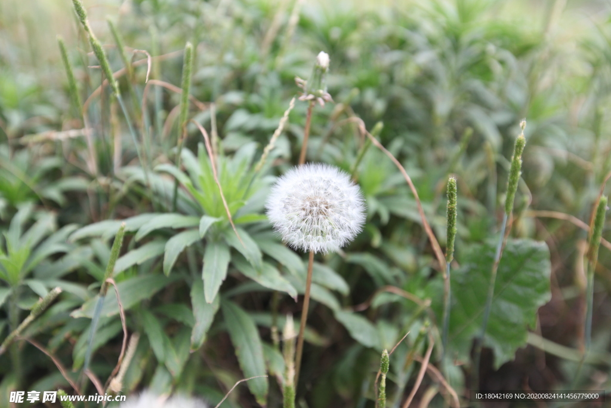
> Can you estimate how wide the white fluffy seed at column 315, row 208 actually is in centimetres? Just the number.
4.2
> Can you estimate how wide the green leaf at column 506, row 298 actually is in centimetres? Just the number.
5.4
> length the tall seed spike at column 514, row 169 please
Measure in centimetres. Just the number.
4.0
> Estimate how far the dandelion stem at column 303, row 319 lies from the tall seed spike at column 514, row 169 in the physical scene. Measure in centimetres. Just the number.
11.2
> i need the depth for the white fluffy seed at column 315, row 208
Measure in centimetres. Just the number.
22.1
